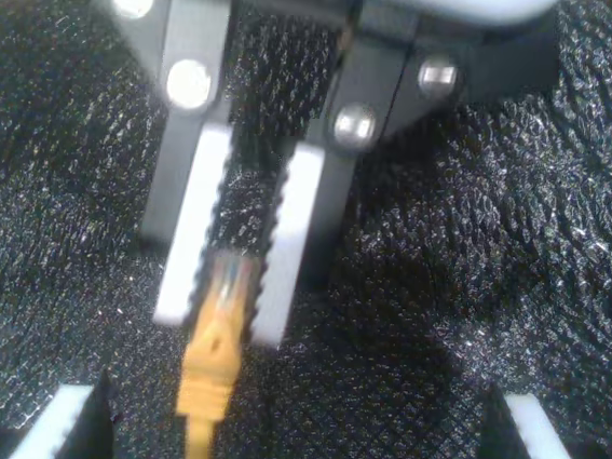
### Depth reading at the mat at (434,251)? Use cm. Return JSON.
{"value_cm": 38.2}

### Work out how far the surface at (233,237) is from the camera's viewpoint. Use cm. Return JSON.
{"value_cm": 39.8}

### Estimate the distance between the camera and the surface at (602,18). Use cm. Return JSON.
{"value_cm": 40.3}

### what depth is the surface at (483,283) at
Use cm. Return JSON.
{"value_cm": 37.5}

